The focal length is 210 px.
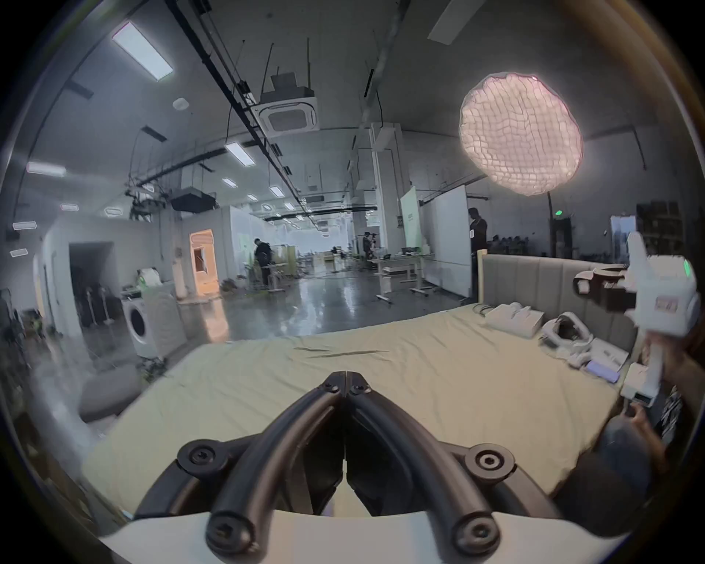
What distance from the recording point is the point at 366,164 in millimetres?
6773

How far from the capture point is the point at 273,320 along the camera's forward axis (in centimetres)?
322.0

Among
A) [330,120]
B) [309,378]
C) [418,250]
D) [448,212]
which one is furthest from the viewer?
[330,120]

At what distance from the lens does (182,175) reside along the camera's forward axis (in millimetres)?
4941

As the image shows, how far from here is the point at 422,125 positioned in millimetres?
5538

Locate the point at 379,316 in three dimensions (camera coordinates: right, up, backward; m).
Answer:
(0.371, -0.470, -2.894)

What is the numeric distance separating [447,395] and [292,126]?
13.614 feet

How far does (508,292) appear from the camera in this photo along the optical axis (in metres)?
1.070

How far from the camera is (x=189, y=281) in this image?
5992mm

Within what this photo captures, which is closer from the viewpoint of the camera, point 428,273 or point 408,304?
point 408,304

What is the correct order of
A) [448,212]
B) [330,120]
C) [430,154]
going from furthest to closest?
1. [430,154]
2. [330,120]
3. [448,212]

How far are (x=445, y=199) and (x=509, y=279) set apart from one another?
2681 millimetres

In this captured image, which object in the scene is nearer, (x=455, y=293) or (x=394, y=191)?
(x=455, y=293)

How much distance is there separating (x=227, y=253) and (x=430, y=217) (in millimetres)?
6304

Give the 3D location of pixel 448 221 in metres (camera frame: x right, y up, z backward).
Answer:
(1.650, 1.054, -3.243)

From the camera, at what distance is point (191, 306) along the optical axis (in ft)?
15.458

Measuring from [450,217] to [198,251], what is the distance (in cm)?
791.0

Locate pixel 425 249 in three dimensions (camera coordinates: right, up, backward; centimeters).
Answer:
(144.9, 67.6, -396.7)

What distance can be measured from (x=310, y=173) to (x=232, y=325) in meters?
6.703

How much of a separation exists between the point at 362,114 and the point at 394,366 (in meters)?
6.854

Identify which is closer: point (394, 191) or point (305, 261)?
point (394, 191)

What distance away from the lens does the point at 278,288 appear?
229.87 inches

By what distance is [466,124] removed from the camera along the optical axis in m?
0.961
